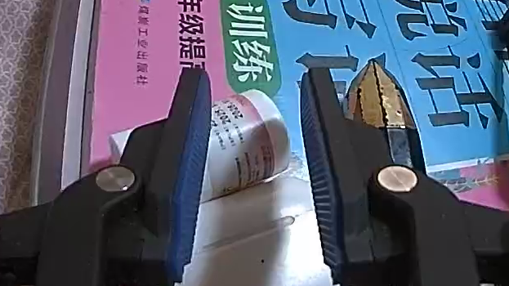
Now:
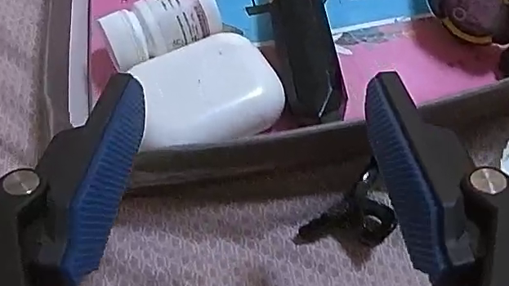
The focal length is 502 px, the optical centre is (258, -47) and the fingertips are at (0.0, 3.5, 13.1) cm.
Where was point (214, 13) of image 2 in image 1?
[282, 146]
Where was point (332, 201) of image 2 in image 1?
out of view
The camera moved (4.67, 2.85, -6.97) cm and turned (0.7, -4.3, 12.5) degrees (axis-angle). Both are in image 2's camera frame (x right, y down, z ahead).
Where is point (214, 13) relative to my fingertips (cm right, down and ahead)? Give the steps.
Match in image 1: (282, 146)
Lens distortion: large, but it has little effect on this depth
Without the rotation = (282, 146) rotated by (-0.7, 4.3, -12.5) degrees = (362, 141)
Disparity in x = 362 - 214 = 148 px
Pixels from centre = 362 - 258 = 104 px
Depth = (focal length * move right - pixels from centre * move ahead) / disparity = (502 * 4.67 - 104 * (-6.97)) / 148 = (2344.34 - (-724.88)) / 148 = 3069.22 / 148 = 20.7 cm
Right of the camera = (x - centre x) * depth / focal length = (214 - 258) * 20.7 / 502 = -1.8 cm
Down from the camera = (y - centre y) * depth / focal length = (13 - (-47)) * 20.7 / 502 = 2.5 cm
Offset = (right, down, depth) - fingertips = (-1.8, 2.5, 20.7) - (0.0, 3.5, 13.1) = (-1.8, -1.0, 7.6) cm
Would the fingertips close on that exact spot? no
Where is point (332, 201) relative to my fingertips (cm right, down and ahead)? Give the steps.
Match in image 1: out of view, so can't triangulate
Depth by eye ~ 17.1 cm
Right of the camera ~ 2.8 cm
Down from the camera ~ 9.3 cm
Offset = (right, down, depth) - fingertips = (2.8, 9.3, 17.1) - (0.0, 3.5, 13.1) = (2.8, 5.8, 4.0) cm
Would the fingertips close on that exact spot? no
